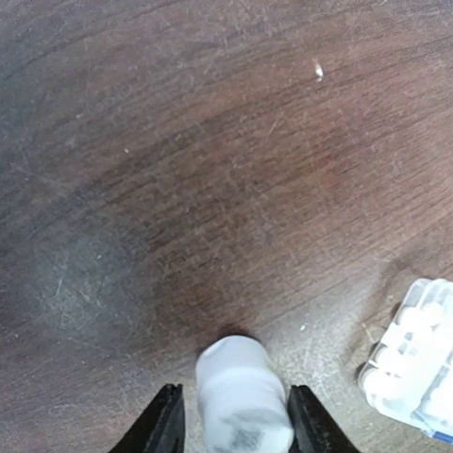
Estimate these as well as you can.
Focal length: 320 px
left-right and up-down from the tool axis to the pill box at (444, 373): 109 mm to the right and 32 mm down.
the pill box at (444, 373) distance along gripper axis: 27 mm.
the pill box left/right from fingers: 109 mm to the right.
